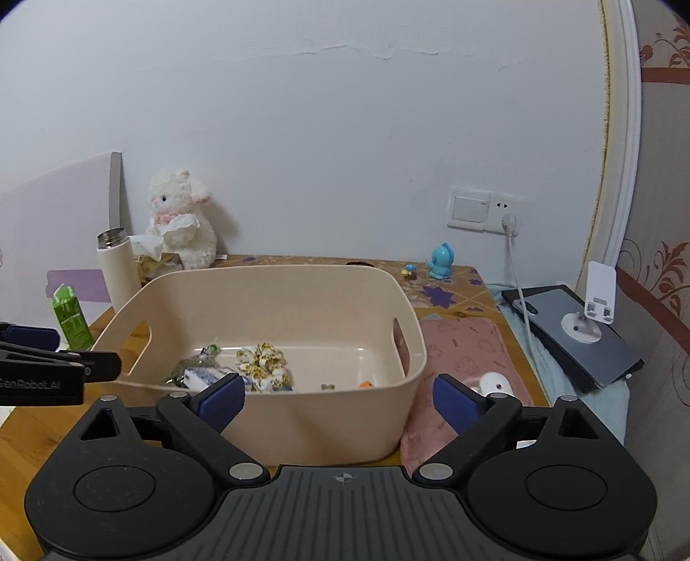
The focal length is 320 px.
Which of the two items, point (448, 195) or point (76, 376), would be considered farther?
point (448, 195)

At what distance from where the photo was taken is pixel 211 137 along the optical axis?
584 mm

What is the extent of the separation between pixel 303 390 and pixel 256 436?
0.436 feet

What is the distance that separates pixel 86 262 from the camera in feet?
2.099

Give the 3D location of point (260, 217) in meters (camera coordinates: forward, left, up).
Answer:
(0.675, 0.187, 0.185)

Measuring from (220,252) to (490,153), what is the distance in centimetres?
64.8

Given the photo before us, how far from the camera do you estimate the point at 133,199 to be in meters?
0.658

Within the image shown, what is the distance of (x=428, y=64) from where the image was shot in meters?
0.486

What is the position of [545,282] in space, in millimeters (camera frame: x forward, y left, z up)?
(699, -505, 47)

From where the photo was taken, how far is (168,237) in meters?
0.549

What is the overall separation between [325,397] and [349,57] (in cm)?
60.7

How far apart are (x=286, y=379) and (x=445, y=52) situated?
64.3 cm

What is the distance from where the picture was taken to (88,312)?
0.674 meters

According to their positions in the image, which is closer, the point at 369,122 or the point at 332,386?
the point at 332,386

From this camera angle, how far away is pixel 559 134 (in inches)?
20.35

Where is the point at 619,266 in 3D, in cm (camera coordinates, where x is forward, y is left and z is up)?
(57.3, -67.2, 8.7)

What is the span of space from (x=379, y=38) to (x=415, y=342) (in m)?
0.577

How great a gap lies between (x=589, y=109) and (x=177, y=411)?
85.3 cm

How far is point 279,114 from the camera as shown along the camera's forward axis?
0.558 metres

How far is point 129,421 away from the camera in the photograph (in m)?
0.066

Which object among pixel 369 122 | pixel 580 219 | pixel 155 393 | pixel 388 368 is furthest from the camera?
pixel 580 219

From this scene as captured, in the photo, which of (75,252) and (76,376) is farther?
(75,252)

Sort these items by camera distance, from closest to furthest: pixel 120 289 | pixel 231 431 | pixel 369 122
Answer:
pixel 231 431
pixel 120 289
pixel 369 122
